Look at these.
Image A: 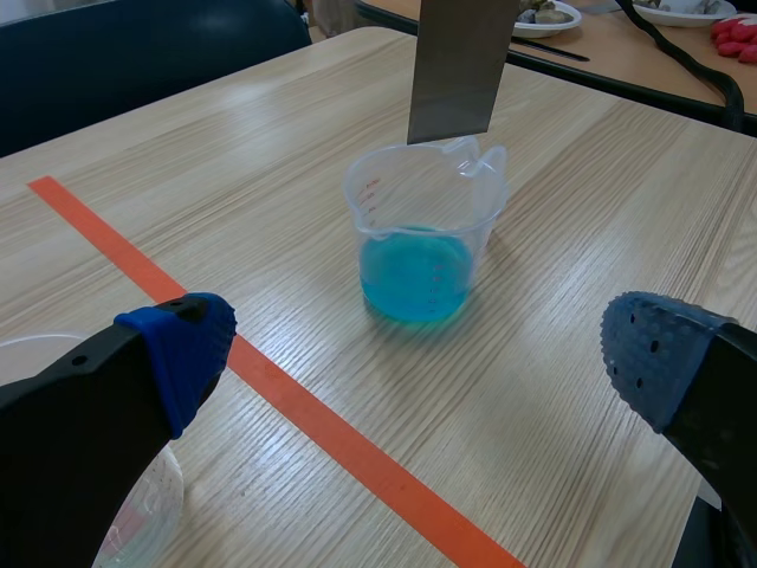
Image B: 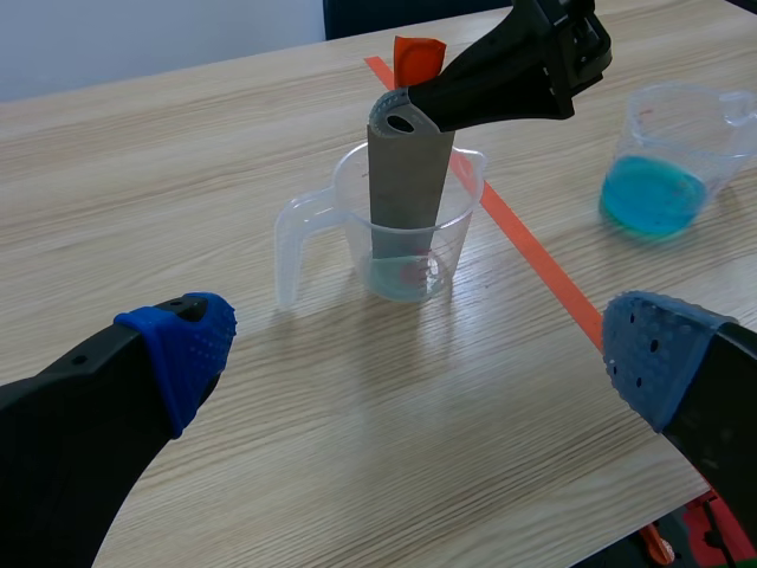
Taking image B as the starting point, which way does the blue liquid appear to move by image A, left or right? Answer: left
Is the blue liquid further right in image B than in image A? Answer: yes
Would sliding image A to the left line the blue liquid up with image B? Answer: no
